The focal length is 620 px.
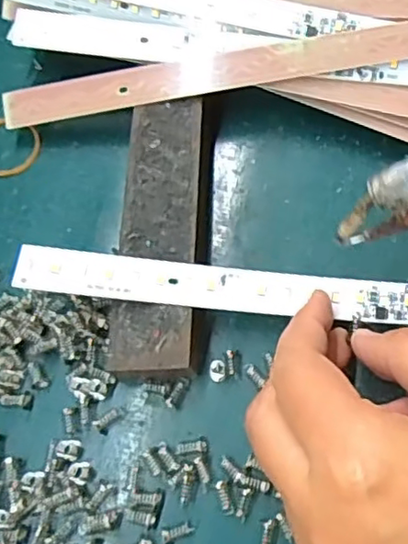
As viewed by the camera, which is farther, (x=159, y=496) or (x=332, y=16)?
(x=332, y=16)

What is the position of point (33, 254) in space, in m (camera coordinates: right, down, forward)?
(-0.064, -0.008, 0.256)

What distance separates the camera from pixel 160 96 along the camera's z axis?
28.6 cm

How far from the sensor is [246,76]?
276mm

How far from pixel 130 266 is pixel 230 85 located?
3.73 inches

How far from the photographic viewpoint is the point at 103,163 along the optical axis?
303 mm

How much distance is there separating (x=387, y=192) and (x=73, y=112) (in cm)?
16.6

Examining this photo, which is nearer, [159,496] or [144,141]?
[159,496]

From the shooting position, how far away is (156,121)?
11.17 inches

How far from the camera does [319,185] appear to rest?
0.917 feet

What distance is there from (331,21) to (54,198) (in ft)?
0.499

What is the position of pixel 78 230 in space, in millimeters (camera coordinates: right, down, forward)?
(-55, -20, 292)

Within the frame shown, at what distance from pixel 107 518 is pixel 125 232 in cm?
10.8

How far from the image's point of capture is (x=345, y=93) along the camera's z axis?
10.62 inches

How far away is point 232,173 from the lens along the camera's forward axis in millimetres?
288

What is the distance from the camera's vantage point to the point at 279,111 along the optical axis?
0.964 ft

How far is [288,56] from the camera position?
0.890 ft

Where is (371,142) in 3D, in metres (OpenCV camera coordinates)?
(0.079, -0.062, 0.281)

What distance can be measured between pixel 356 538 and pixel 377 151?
0.174m

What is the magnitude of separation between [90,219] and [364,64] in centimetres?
14.3
